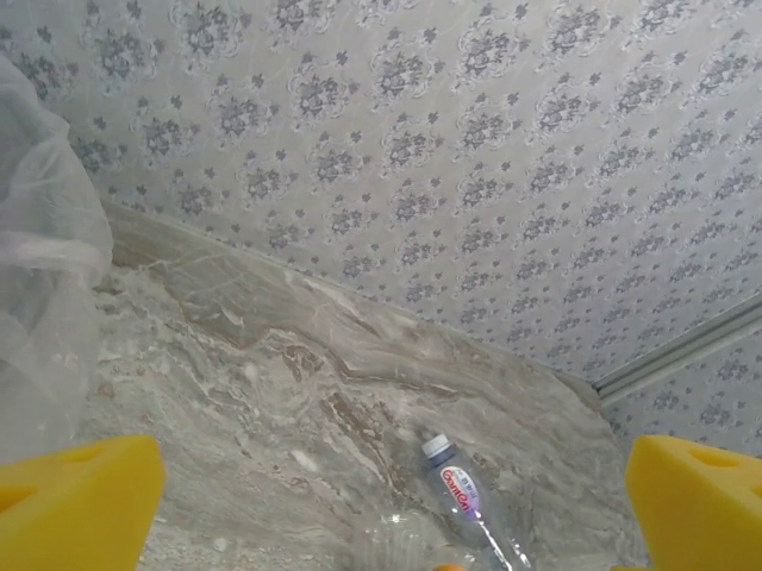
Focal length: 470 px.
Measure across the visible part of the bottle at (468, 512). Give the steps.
Physical size ≈ 6.1 cm
Opposite edges: (453, 523), (494, 494)
Size in the image = sqrt((494 - 453)^2 + (523 - 494)^2) = 50 px
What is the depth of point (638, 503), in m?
0.090
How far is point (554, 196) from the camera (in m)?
0.608
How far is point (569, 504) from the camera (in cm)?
70.1
